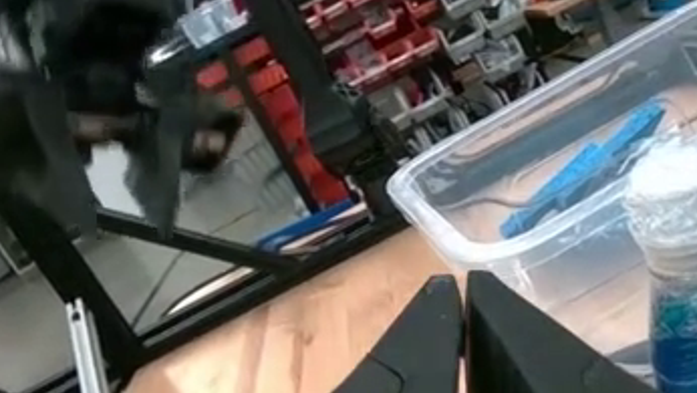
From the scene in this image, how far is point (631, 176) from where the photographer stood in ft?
0.593

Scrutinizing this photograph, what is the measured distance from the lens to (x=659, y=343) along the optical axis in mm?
189

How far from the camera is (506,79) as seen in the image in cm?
237.9

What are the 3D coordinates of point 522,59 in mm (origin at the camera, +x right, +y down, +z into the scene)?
(637, -499, 2334)

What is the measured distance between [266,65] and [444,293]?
256.1 centimetres

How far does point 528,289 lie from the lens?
219 millimetres

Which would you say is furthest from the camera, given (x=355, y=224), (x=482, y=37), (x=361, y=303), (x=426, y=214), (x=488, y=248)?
(x=482, y=37)

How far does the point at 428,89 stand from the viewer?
229.2cm

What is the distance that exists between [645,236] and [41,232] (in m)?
0.709

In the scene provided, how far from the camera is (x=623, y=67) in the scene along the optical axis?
395mm

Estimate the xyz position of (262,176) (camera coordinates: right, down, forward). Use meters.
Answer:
(-0.376, -0.090, 2.952)

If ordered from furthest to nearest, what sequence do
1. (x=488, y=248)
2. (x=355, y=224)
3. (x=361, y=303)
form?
(x=355, y=224) > (x=361, y=303) > (x=488, y=248)

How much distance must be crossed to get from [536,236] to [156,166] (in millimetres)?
217

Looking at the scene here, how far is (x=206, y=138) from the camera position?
1.350ft

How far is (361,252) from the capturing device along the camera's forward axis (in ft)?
2.492

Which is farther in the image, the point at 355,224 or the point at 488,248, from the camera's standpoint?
the point at 355,224

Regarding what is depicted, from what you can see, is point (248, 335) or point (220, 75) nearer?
point (248, 335)

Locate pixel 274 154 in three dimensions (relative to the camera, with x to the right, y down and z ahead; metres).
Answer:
(-0.302, -0.178, 2.765)

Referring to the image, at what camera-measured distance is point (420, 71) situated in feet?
7.454

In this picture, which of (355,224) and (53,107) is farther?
(355,224)

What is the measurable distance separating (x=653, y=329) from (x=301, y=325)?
19.61 inches

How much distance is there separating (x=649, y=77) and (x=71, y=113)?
1.123 ft

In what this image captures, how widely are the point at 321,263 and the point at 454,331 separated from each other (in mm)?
693
